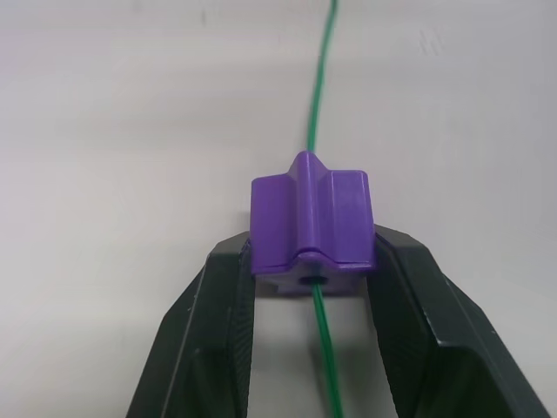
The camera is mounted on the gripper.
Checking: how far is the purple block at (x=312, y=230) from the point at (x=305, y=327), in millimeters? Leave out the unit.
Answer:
32
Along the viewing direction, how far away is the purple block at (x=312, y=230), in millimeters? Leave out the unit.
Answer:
79
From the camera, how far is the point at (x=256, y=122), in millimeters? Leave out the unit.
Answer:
131
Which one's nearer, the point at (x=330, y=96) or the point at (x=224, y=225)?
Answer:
point at (x=224, y=225)
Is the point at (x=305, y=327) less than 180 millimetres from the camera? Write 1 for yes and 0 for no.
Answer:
1
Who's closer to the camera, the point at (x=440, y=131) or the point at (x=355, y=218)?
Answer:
point at (x=355, y=218)
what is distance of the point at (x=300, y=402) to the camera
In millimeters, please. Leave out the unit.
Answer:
85
